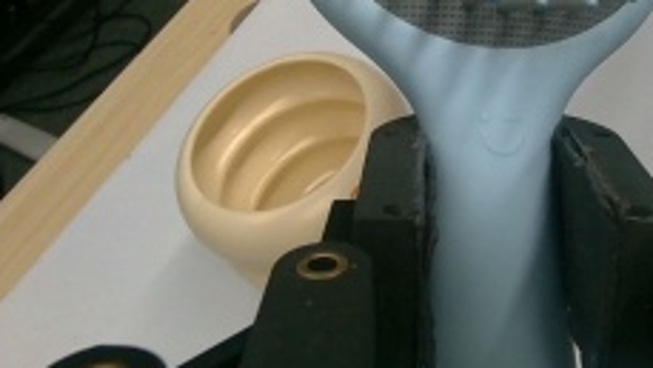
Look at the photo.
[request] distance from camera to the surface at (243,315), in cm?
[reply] approximately 34.1 centimetres
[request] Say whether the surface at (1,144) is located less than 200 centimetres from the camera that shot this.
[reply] yes
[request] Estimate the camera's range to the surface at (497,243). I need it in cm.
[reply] approximately 8.0 centimetres
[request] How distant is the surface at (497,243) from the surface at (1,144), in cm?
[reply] approximately 179.4 centimetres
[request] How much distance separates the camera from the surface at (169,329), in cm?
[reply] approximately 35.4 centimetres
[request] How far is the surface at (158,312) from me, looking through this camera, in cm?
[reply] approximately 36.3 centimetres
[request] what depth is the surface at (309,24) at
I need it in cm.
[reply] approximately 45.0 centimetres
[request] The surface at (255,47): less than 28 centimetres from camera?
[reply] no
